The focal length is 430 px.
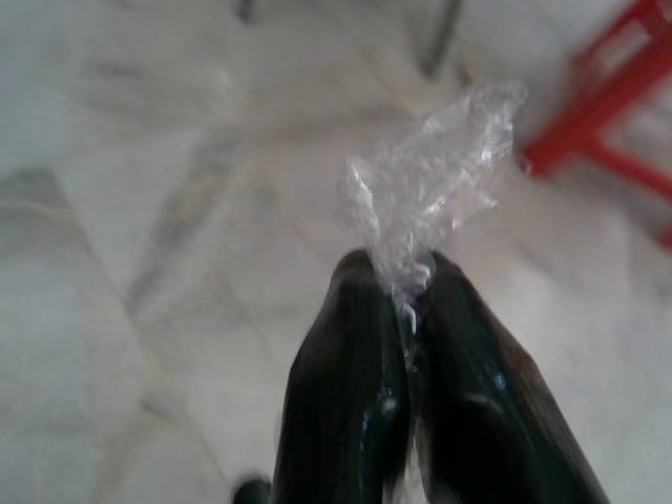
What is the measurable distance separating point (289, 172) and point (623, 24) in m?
0.694

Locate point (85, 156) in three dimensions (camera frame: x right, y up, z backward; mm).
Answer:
(-497, 177, -833)

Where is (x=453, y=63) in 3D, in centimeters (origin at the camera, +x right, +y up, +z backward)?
(24.7, 38.9, -89.6)

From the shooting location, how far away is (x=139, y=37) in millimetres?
891

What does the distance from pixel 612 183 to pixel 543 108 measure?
208mm

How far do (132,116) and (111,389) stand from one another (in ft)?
1.719

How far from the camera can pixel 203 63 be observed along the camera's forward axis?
880 millimetres

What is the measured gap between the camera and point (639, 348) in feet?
2.583

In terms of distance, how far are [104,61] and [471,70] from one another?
77.0 centimetres

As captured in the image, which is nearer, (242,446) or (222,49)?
(242,446)

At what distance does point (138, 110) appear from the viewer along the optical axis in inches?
33.55

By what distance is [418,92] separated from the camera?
875 millimetres

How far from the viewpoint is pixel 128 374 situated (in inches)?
27.47

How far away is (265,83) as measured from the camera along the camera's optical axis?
873 millimetres

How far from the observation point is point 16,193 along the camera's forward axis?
0.822 meters

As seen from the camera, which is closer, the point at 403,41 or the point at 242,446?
the point at 242,446

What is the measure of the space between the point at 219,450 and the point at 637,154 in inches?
38.44

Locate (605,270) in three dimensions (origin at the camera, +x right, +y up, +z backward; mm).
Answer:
(523, -47, -820)

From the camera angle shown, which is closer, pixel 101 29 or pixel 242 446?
pixel 242 446

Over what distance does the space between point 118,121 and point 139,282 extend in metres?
0.339

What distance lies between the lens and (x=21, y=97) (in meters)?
0.855
